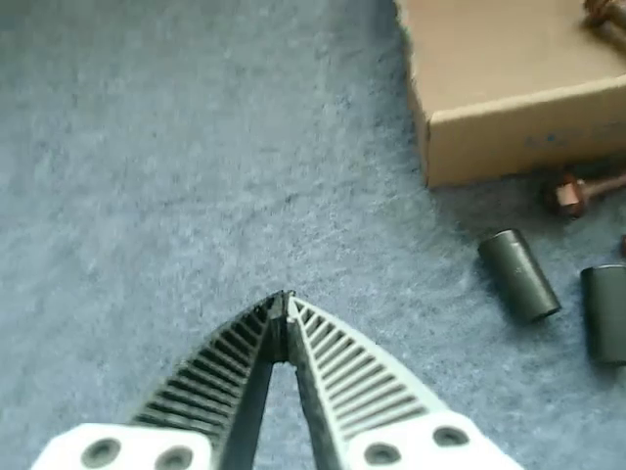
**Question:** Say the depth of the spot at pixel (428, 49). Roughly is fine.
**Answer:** 0.23 metres

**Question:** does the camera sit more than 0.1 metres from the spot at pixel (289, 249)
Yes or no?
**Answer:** yes

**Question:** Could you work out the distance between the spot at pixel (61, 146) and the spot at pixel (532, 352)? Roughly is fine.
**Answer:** 0.29 metres

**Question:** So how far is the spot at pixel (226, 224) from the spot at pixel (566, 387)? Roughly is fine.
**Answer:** 0.17 metres

